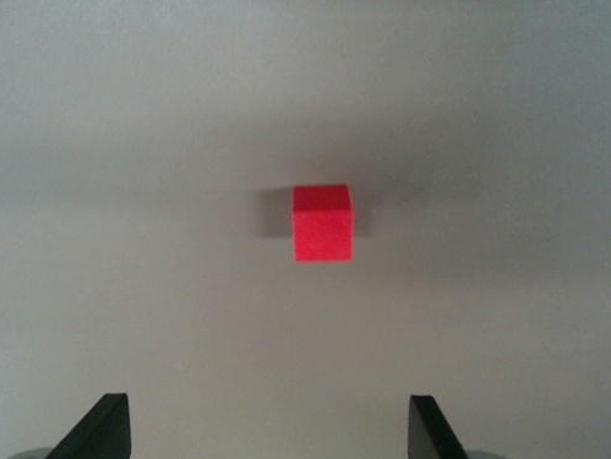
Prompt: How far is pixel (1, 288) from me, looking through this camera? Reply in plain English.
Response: The z-distance from the camera to pixel (1, 288) is 13.2 inches.

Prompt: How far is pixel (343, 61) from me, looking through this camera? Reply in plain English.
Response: The z-distance from the camera to pixel (343, 61) is 10.2 inches.

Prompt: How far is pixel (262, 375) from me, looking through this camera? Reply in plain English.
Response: The z-distance from the camera to pixel (262, 375) is 15.0 inches.

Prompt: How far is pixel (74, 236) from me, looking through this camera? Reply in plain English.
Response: The z-distance from the camera to pixel (74, 236) is 12.3 inches.

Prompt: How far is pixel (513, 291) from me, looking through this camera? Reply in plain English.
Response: The z-distance from the camera to pixel (513, 291) is 13.3 inches.

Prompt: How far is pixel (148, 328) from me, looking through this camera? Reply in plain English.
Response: The z-distance from the camera to pixel (148, 328) is 14.0 inches.

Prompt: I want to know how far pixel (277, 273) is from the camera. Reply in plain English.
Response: Pixel (277, 273) is at a depth of 13.0 inches.

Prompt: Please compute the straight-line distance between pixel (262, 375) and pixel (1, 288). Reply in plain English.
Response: The Euclidean distance from pixel (262, 375) to pixel (1, 288) measures 8.0 inches.

